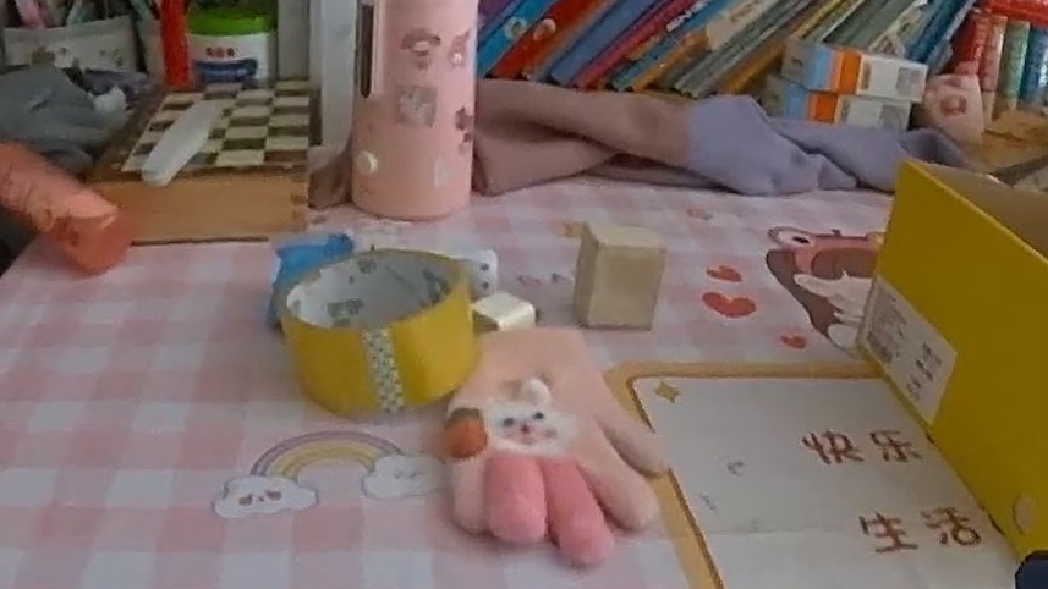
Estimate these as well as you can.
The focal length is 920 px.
Operator: Identify the smaller object in real life: the pale wooden block at (x=620, y=260) or the yellow tape roll.
Robot: The pale wooden block.
Operator: If the pale wooden block at (x=620, y=260) stays put, which way does the yellow tape roll go to reach it, right or left?
Robot: Right.
Operator: Ignoring left and right, is the pale wooden block at (x=620, y=260) up or down from the yellow tape roll in the picture?
Robot: Up.
